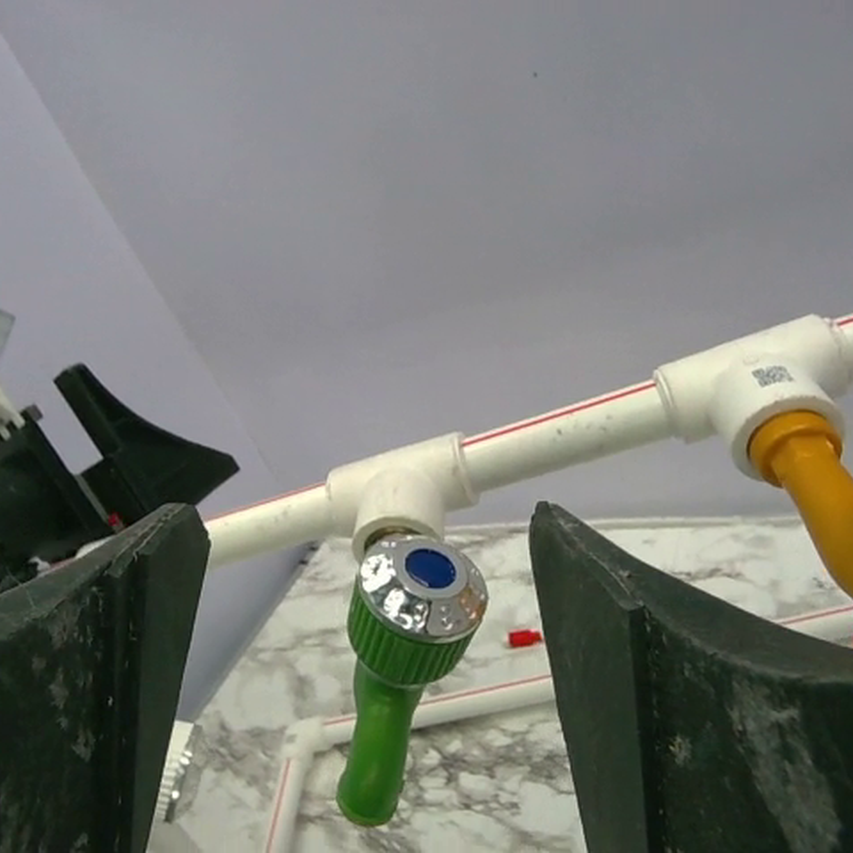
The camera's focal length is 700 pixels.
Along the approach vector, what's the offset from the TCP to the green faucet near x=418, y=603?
0.007 m.

